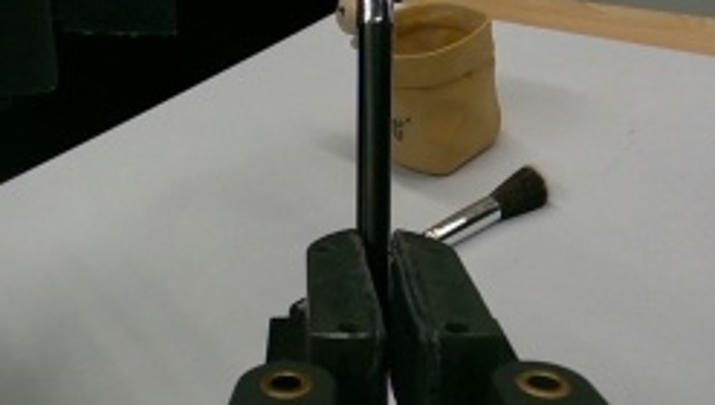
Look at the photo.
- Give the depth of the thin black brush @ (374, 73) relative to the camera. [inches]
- 3.5 in
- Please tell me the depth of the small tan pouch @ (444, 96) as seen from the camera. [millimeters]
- 346 mm
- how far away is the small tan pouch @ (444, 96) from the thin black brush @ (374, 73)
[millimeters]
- 263 mm
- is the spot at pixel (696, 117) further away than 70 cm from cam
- no
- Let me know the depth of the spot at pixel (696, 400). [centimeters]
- 22.7 cm
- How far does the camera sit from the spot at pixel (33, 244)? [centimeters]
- 40.9 cm
